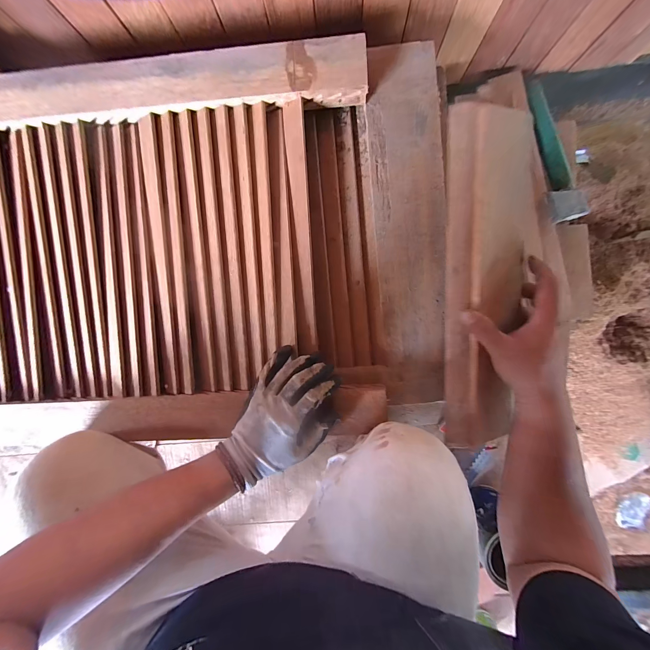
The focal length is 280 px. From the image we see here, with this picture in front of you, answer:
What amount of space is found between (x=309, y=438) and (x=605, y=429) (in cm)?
175.6

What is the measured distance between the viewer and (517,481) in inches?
12.94

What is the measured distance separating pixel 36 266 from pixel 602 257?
1.746 meters

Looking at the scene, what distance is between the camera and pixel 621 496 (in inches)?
57.03

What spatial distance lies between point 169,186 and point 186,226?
0.058 m

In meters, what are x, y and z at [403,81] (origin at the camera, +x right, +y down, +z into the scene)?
(0.108, -0.333, 0.377)

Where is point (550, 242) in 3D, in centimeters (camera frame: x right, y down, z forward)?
(41.6, -15.2, 50.9)

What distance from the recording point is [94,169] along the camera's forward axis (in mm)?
391

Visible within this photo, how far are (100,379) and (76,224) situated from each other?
0.228 metres

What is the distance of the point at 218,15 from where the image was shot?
1.246ft

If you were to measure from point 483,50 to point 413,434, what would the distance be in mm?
626

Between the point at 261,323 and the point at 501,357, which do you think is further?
the point at 261,323

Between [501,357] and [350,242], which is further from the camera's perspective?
[350,242]

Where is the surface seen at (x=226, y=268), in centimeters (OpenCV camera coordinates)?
(-14.0, -8.0, 39.0)

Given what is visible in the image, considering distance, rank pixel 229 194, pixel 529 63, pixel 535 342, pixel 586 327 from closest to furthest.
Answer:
pixel 535 342 → pixel 229 194 → pixel 529 63 → pixel 586 327

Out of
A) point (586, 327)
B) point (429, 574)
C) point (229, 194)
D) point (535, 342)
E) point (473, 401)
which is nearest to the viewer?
point (429, 574)

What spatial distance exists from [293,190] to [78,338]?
385 millimetres

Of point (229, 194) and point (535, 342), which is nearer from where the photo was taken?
point (535, 342)

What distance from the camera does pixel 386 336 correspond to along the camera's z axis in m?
0.402

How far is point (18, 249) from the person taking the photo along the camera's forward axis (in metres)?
0.398

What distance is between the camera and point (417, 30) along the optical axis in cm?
41.6

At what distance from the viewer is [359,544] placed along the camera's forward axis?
22.8cm

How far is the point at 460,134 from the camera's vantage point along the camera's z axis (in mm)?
289
